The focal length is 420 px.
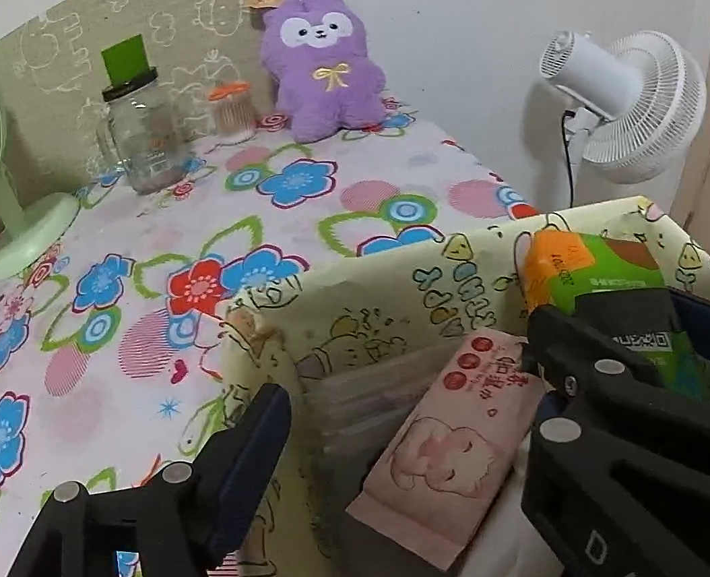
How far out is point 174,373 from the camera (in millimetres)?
258

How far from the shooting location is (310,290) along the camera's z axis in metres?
0.151

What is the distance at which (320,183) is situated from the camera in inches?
15.70

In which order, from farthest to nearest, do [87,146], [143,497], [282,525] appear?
[87,146]
[282,525]
[143,497]

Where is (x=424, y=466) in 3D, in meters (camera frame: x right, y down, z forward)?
(0.021, 0.058, 0.125)

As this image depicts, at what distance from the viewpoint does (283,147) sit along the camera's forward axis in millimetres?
478

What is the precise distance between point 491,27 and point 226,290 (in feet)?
1.976

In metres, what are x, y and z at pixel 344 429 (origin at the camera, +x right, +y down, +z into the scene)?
(-0.005, 0.055, 0.157)

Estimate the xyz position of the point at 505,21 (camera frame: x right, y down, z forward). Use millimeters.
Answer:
(240, -456, 564)

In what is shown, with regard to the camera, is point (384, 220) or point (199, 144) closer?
point (384, 220)

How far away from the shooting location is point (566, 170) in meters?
0.820

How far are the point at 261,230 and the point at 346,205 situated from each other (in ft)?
0.255

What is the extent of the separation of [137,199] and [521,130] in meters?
0.681

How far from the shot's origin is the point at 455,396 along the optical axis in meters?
0.141

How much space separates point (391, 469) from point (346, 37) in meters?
0.487

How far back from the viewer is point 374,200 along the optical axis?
36.3cm

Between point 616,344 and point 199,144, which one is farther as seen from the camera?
point 199,144

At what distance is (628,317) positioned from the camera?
0.106 meters

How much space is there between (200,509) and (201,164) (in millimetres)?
490

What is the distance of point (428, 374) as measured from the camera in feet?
0.531

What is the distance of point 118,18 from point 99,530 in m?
0.608

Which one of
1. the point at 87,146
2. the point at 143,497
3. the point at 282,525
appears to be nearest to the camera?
the point at 143,497

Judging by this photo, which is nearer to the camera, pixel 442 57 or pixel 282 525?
pixel 282 525
